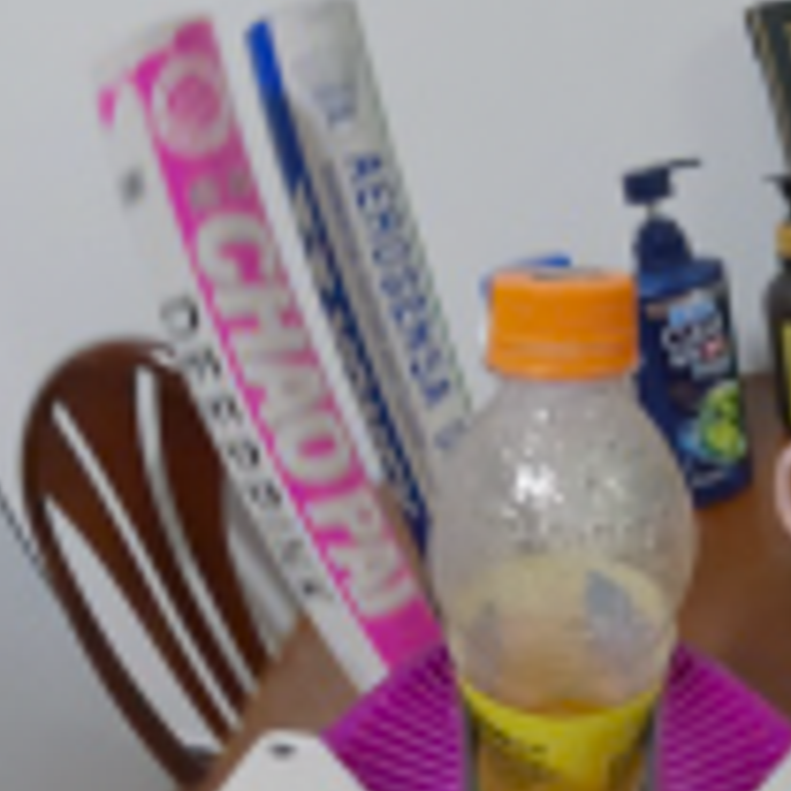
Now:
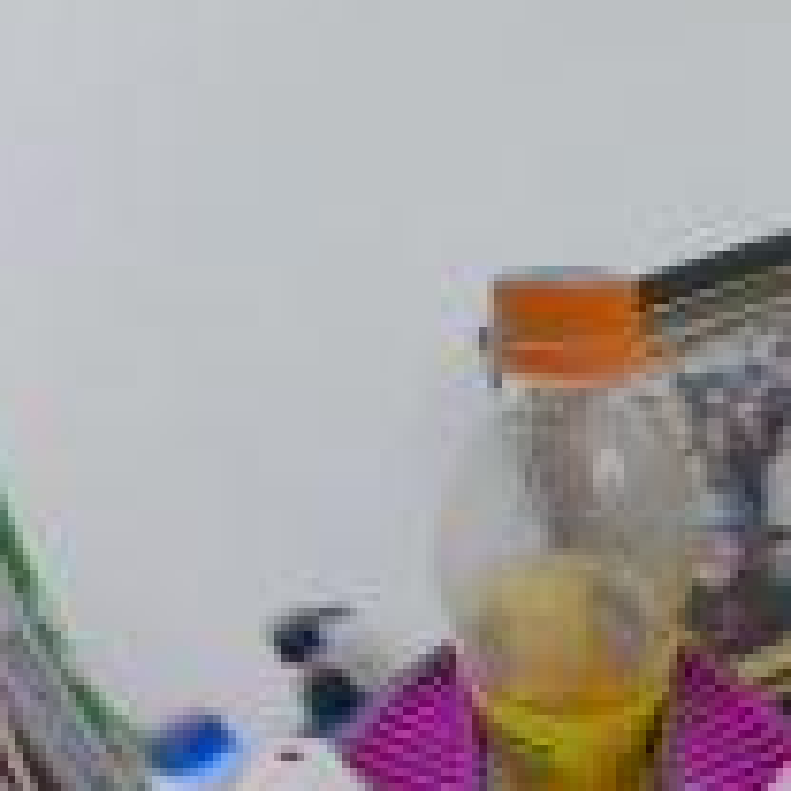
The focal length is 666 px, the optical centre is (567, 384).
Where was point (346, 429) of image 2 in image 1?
[610, 82]
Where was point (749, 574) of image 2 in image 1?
out of view
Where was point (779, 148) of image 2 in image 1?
out of view
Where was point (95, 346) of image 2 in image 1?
hidden
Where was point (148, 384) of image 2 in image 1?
[405, 39]
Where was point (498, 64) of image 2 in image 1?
out of view
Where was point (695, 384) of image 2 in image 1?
out of view
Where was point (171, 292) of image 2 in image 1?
out of view
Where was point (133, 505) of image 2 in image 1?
hidden
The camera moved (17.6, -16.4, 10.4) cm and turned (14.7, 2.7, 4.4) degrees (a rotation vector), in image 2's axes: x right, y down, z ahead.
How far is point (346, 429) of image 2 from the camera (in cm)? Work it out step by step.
Match in image 1: (610, 82)
Lens distortion: too large to triangulate
Depth by eye ≈ 52.2 cm
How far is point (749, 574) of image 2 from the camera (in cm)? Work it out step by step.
Match in image 1: out of view, so can't triangulate
Depth by eye ≈ 46.1 cm
